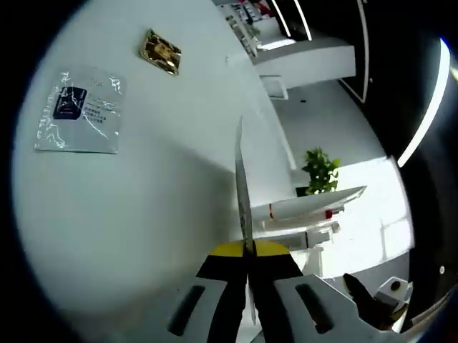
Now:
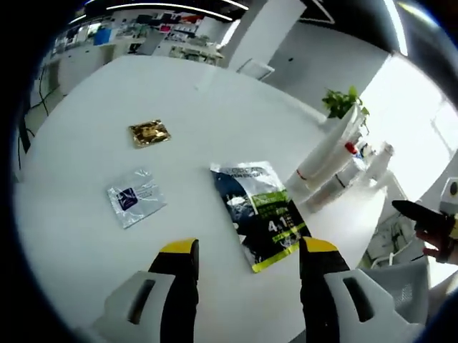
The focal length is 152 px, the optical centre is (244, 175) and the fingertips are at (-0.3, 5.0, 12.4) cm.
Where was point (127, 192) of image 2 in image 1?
[77, 93]
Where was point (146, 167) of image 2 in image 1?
[126, 82]
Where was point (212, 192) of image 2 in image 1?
[174, 175]
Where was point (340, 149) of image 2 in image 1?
[321, 213]
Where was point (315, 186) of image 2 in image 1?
[272, 228]
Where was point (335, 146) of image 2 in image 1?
[320, 208]
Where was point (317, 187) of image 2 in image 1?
[273, 230]
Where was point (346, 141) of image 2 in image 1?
[329, 208]
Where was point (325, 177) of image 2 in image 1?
[287, 226]
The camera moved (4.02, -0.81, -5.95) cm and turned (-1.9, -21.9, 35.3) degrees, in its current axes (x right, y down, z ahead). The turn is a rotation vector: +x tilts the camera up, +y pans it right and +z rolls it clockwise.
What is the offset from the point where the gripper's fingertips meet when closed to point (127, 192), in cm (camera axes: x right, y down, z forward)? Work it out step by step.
In image 1: (77, 93)
Lens distortion: too large to triangulate
Depth: about 13.6 cm
Right of the camera: about -13.6 cm
Down from the camera: about 1.9 cm
From the fingertips = (right, down, depth) - fingertips = (-13.6, 1.9, 13.6) - (-0.3, 5.0, 12.4) = (-13.3, -3.1, 1.2) cm
If I closed now, would that point be between the fingertips? no
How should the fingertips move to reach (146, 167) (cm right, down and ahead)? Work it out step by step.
In image 1: (126, 82)
Lens distortion: too large to triangulate
Depth: about 16.8 cm
Right of the camera: about -12.8 cm
Down from the camera: about -1.0 cm
From the fingertips = (right, down, depth) - fingertips = (-12.8, -1.0, 16.8) - (-0.3, 5.0, 12.4) = (-12.5, -6.0, 4.4) cm
If I closed now, would that point be between the fingertips? no
